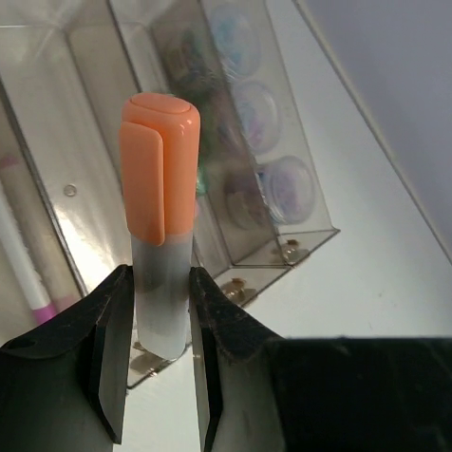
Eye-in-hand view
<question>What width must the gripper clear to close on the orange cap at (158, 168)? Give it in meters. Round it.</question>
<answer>0.02m.</answer>
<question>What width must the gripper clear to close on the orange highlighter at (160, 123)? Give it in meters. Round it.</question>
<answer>0.02m.</answer>
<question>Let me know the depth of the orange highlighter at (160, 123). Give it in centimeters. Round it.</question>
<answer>10cm.</answer>
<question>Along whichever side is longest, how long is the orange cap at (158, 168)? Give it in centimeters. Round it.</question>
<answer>5cm.</answer>
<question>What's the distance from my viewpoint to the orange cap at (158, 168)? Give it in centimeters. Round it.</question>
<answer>11cm.</answer>
